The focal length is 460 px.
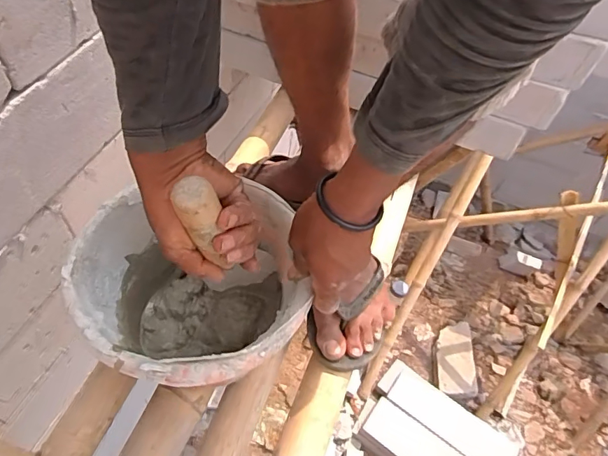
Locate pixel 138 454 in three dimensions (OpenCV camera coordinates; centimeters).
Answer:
(-19.1, 25.8, 50.2)

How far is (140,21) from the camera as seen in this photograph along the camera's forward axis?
0.892ft

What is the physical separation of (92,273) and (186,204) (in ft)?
0.742

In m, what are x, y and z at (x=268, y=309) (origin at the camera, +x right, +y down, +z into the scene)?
(-0.045, 0.094, 0.527)

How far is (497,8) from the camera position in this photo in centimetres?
27.0

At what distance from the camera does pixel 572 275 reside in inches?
103.90

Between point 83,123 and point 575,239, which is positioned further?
point 575,239

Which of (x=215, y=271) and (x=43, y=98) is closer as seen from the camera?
(x=215, y=271)

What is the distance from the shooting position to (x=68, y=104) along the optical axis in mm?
651

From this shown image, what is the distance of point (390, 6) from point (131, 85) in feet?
1.836

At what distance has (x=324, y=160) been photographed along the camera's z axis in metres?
0.653

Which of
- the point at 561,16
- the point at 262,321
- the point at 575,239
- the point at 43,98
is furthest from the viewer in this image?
the point at 575,239

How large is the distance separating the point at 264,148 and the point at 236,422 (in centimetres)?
48.2

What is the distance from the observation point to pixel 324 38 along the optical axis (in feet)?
1.744

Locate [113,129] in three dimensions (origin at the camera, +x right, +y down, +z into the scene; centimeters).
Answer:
(-34.8, -17.9, 78.4)

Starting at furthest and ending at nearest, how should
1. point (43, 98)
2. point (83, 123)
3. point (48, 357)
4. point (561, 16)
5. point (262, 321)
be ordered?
point (48, 357) → point (83, 123) → point (43, 98) → point (262, 321) → point (561, 16)

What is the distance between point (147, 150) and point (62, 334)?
769mm

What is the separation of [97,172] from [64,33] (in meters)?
0.261

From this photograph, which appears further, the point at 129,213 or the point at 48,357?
the point at 48,357

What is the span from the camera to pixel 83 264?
1.506ft

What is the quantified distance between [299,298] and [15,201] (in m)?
0.491

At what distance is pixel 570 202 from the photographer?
2.301m

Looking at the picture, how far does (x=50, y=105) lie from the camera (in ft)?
2.033
